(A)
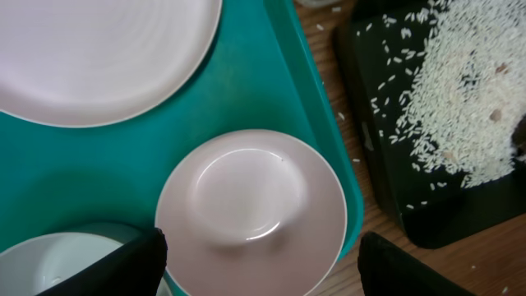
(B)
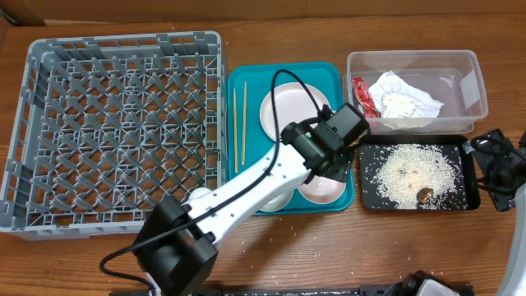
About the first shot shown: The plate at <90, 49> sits 18.5 cm from the camera.
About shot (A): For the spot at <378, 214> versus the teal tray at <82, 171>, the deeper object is the spot at <378, 214>.
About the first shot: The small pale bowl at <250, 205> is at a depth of 21.1 cm.
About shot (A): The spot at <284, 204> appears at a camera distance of 21.4 cm.
